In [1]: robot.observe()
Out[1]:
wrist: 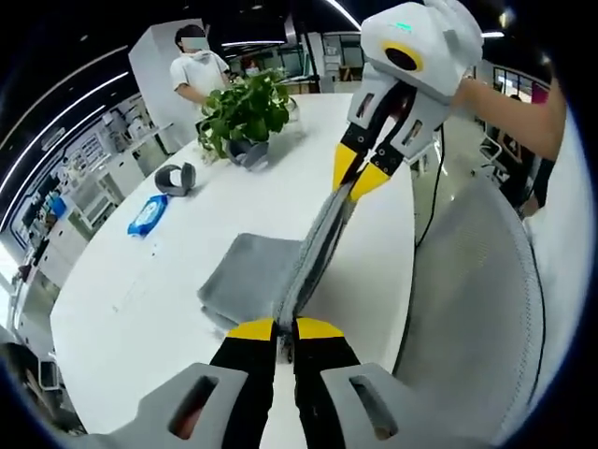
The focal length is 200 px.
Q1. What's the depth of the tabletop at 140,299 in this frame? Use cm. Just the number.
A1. 34.7

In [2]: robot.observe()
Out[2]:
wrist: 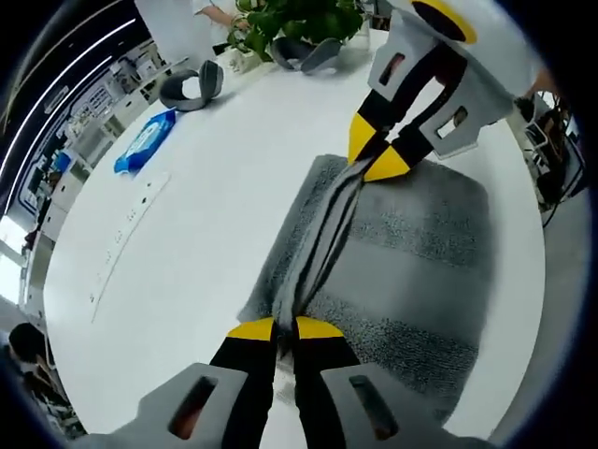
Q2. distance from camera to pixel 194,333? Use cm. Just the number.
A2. 14.4

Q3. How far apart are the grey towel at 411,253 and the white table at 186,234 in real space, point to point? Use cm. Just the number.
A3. 21.2

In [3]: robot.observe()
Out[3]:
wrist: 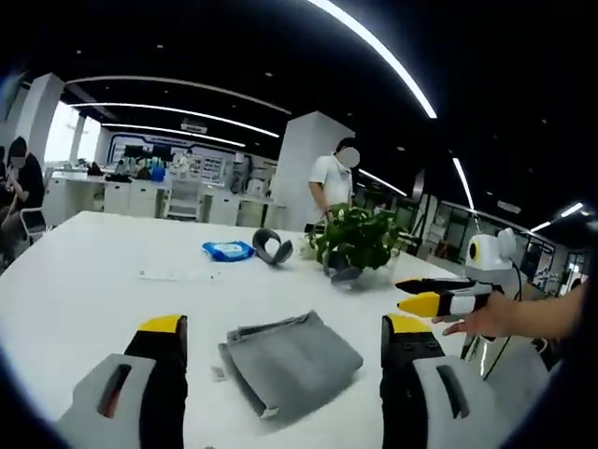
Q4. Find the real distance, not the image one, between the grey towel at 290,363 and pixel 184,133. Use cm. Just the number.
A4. 662.9

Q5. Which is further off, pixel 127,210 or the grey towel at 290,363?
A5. pixel 127,210

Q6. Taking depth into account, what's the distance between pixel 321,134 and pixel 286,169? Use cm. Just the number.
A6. 98.1

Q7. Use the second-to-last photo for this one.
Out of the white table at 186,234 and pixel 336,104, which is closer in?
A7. white table at 186,234

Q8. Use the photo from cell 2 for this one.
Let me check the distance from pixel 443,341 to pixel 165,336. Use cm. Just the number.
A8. 23.4

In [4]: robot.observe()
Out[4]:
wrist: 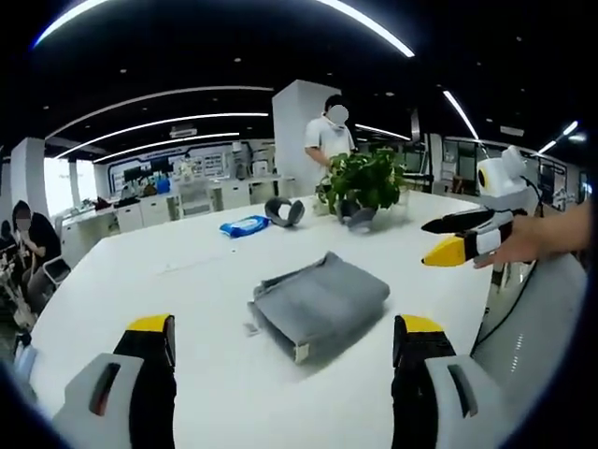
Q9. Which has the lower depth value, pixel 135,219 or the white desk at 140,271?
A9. white desk at 140,271

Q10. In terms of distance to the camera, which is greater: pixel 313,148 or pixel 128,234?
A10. pixel 313,148

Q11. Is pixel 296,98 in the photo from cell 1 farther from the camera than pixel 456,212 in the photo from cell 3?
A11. nope

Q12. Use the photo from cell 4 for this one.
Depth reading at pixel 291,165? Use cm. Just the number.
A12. 359.2

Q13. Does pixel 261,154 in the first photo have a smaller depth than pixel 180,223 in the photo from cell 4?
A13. yep

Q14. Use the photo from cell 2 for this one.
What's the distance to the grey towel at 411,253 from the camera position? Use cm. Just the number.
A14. 11.6

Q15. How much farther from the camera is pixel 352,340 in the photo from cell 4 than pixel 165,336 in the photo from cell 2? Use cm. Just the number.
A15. 9.5

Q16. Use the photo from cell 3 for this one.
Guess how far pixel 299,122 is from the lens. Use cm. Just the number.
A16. 371.9

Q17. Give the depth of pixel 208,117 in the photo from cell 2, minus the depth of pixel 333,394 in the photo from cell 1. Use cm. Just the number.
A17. 27.3

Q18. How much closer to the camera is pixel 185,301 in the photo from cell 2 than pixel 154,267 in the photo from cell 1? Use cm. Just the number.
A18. 24.8

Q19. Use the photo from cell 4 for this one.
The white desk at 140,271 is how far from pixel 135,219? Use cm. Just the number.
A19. 232.8

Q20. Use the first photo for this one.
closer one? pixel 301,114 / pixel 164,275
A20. pixel 164,275

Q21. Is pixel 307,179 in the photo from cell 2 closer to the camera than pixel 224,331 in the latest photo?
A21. yep

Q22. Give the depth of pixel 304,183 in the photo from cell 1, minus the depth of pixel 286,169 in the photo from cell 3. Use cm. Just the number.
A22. -328.7

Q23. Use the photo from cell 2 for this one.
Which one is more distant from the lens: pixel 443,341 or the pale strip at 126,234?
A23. pale strip at 126,234

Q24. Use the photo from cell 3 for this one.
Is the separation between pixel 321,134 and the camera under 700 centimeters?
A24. yep

